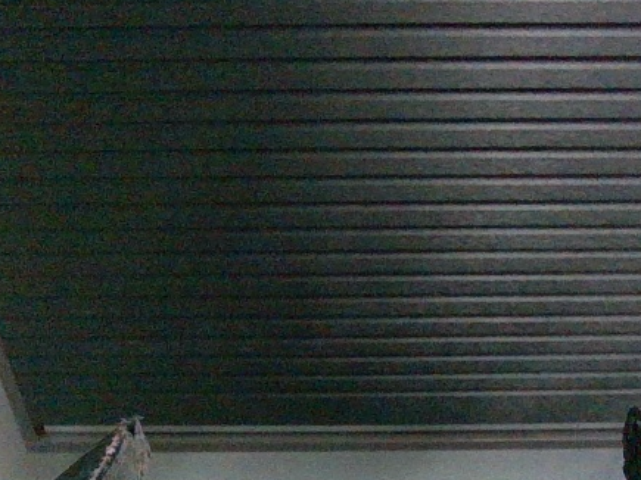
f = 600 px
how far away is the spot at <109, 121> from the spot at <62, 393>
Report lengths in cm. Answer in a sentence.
My estimate is 30.2 centimeters.
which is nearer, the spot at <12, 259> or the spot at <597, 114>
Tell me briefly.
The spot at <597, 114>, it seems.
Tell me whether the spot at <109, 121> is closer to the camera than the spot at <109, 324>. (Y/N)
Y.
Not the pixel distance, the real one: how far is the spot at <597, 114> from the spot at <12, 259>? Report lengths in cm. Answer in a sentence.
It comes to 51.0 centimeters.
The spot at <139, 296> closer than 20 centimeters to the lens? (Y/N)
N.
